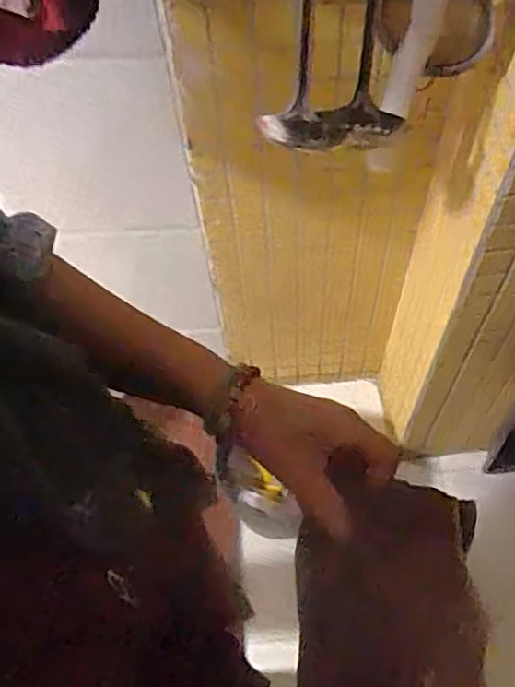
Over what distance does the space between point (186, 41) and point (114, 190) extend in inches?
11.24

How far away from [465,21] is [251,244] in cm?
51.1

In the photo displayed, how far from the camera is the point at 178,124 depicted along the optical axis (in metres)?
0.85

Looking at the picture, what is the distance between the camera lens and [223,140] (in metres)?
0.87

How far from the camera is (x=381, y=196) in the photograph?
920 mm

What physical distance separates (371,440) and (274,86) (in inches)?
20.93

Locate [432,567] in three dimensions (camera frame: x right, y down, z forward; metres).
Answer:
(0.103, 0.131, 0.369)

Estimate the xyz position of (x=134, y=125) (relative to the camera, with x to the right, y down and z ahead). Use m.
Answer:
(-0.157, -0.284, 0.868)

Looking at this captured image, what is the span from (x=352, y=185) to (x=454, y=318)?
24.1cm

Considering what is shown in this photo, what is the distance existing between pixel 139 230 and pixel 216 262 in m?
0.13

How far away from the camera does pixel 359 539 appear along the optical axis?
1.292 feet

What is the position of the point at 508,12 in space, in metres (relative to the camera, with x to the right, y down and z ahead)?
(0.261, -0.344, 0.650)

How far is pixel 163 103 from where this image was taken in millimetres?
824

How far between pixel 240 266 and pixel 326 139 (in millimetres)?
456

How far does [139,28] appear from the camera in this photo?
2.380 ft

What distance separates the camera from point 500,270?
817 mm

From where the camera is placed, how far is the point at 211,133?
862 millimetres

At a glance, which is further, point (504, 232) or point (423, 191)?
point (423, 191)

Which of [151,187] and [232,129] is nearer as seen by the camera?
[232,129]

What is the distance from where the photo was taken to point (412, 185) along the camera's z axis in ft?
2.91

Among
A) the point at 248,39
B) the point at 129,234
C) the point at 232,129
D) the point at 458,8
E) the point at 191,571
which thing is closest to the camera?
the point at 191,571

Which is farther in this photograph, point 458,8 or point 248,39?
point 248,39

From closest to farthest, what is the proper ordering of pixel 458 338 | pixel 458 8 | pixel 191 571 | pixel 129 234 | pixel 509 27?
pixel 191 571 < pixel 458 8 < pixel 509 27 < pixel 458 338 < pixel 129 234
